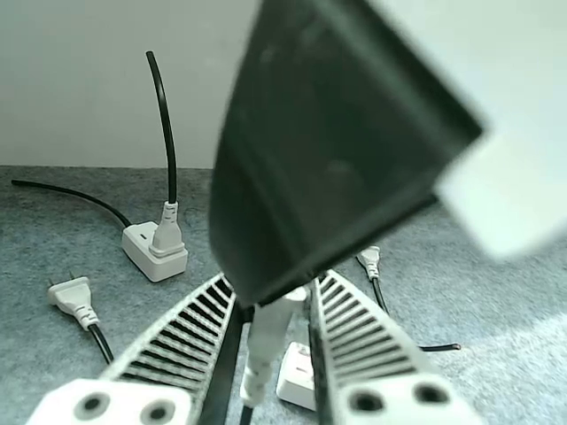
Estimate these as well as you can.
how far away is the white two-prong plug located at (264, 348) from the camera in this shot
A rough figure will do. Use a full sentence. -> The white two-prong plug located at (264, 348) appears at a camera distance of 12 centimetres.
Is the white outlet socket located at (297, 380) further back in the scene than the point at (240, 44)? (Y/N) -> N
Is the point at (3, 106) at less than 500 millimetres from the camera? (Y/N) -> Y
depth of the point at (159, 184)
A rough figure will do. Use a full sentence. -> From the lens, the point at (159, 184) is about 41 centimetres away.
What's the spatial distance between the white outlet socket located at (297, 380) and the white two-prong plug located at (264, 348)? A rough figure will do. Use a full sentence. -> From the white outlet socket located at (297, 380) to the white two-prong plug located at (264, 348) it is 12 centimetres.
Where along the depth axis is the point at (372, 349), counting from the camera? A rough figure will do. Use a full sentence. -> The distance between the lens and the point at (372, 349) is 9 centimetres.
